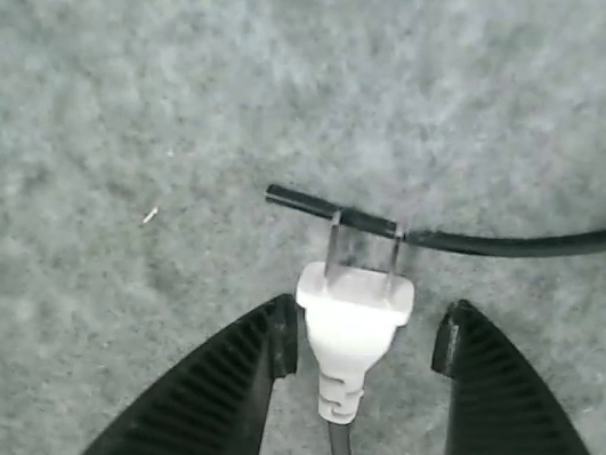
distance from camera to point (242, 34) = 4 in
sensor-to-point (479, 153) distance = 4 in
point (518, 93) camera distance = 4 in
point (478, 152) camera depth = 4 in
